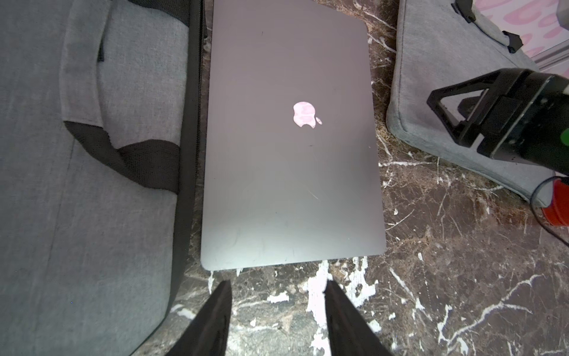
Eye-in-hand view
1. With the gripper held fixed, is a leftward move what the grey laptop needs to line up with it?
Yep
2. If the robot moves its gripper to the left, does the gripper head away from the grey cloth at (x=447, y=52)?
Yep
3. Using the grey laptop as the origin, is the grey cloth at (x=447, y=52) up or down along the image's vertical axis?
Up
